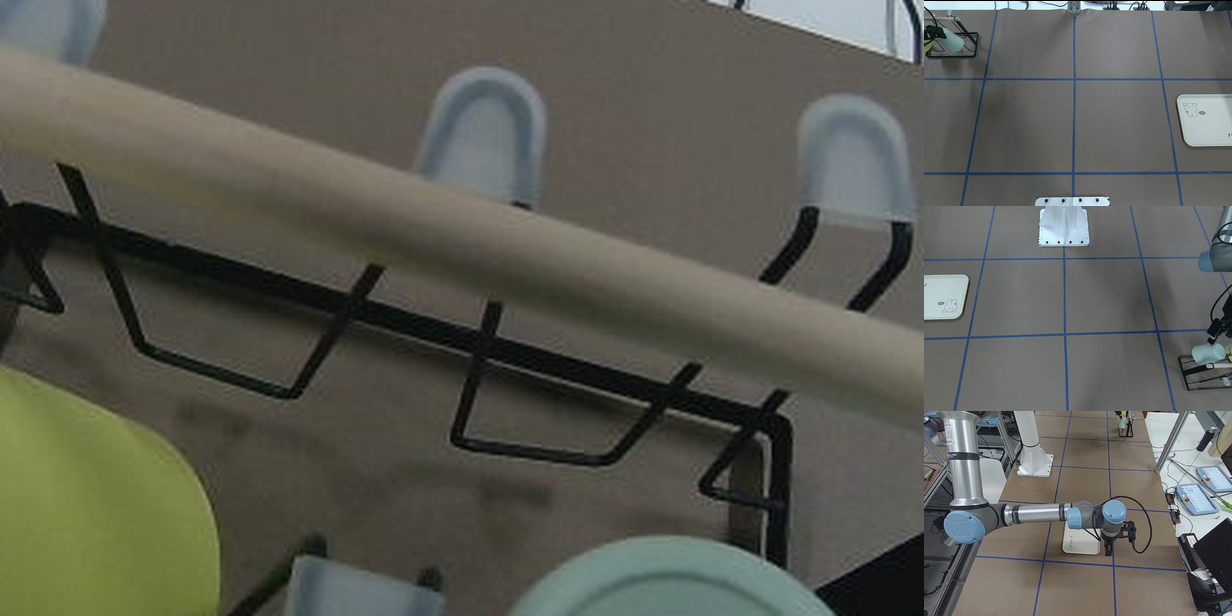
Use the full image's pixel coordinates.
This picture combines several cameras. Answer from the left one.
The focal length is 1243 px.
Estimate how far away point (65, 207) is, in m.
0.365
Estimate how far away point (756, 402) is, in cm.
36.7
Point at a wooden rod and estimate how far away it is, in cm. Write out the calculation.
Location: (381, 183)
Opposite edges: (430, 275), (456, 190)
Apparent size = √((456 - 430)² + (275 - 190)²) = 89 px
Actual size ≈ 1.2 cm
Depth = focal length · actual size / apparent size = 1243 · 1.2 / 89 = 16.8 cm
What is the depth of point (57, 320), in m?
0.346
